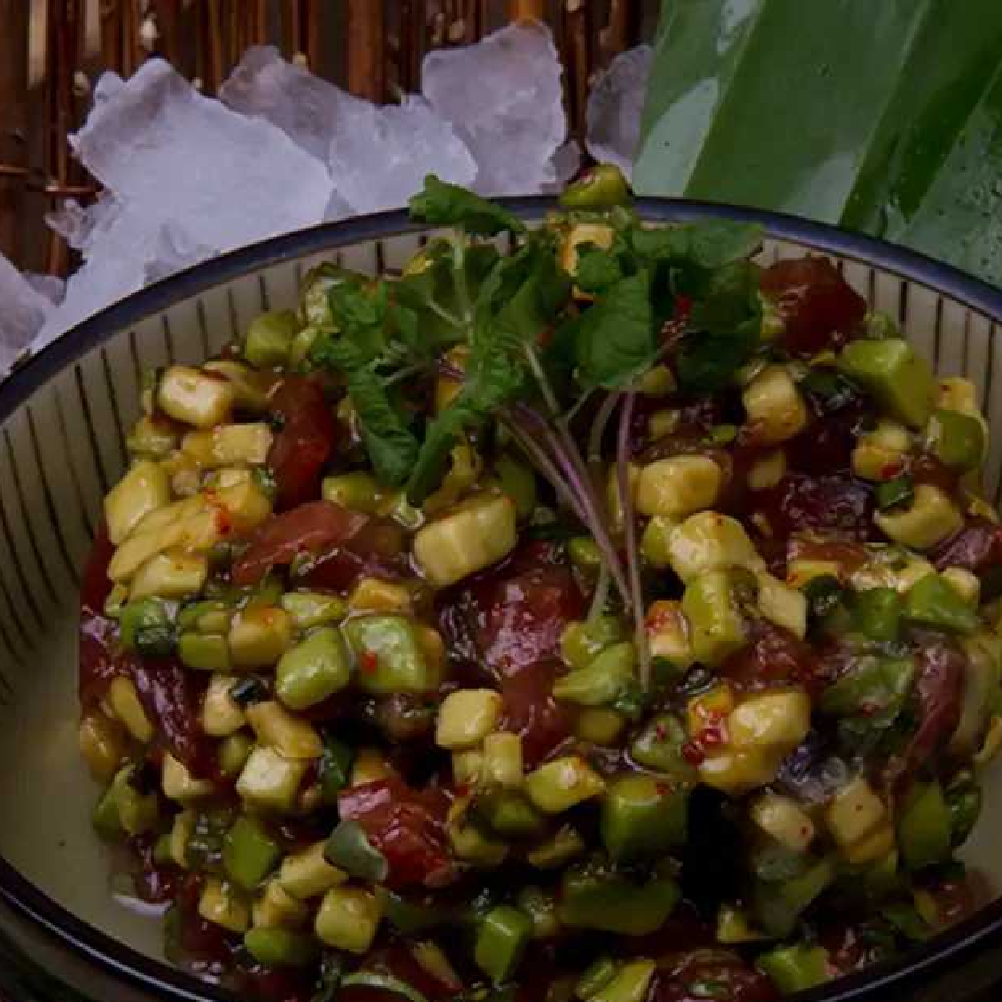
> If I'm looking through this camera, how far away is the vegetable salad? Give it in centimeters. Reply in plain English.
Somewhere near 29.5 centimetres.
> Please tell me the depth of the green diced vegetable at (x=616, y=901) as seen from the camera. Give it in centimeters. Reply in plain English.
Around 28.6 centimetres.
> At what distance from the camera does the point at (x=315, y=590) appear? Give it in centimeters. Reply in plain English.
Estimated at 30.0 centimetres.
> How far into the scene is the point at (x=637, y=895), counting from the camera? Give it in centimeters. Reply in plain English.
It's about 28.6 centimetres away.
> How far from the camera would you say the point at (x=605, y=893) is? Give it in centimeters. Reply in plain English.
Estimated at 28.6 centimetres.
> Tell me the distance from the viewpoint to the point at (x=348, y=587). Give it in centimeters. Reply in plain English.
I'd estimate 30.0 centimetres.
